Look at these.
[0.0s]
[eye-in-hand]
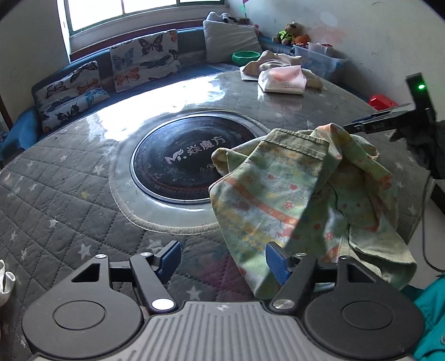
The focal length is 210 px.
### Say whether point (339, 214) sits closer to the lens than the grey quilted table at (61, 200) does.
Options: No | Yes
Yes

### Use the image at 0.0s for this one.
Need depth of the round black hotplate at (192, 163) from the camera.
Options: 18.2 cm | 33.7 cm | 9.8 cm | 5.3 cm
33.7 cm

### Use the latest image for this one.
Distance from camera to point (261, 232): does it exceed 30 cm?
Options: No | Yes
No

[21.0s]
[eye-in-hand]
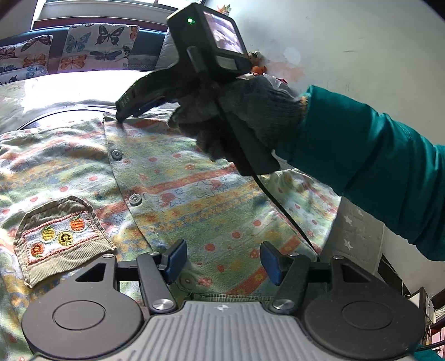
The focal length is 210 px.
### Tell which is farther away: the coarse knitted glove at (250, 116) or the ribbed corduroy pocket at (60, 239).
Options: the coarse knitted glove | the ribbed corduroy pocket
the coarse knitted glove

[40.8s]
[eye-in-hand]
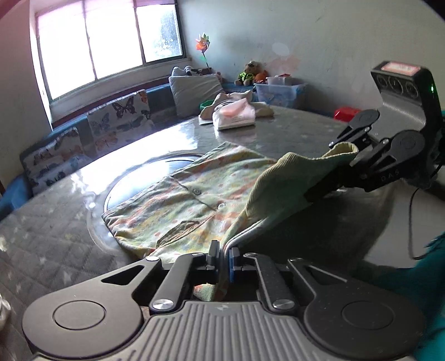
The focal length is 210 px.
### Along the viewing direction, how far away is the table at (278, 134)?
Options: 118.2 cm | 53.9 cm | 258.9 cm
53.9 cm

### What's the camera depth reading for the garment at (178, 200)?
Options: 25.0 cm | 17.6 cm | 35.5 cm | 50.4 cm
35.5 cm

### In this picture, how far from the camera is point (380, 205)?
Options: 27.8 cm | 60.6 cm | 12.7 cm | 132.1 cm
27.8 cm

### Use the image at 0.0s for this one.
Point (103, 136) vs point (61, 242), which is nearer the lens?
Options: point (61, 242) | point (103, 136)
point (61, 242)

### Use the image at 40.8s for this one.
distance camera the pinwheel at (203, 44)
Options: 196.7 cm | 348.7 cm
196.7 cm

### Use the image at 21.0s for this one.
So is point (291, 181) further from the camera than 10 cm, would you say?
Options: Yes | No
Yes

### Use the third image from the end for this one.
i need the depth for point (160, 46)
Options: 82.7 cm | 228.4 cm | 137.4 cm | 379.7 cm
137.4 cm

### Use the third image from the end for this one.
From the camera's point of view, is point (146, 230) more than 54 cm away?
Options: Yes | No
No

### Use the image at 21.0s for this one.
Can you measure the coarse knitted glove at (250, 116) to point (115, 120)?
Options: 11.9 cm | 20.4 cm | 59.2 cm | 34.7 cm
20.4 cm

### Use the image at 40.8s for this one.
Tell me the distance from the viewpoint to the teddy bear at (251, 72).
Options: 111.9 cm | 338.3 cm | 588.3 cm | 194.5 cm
194.5 cm

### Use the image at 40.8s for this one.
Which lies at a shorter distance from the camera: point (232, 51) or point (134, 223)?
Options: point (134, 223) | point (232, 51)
point (134, 223)

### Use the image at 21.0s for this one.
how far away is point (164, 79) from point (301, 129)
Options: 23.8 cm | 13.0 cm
13.0 cm

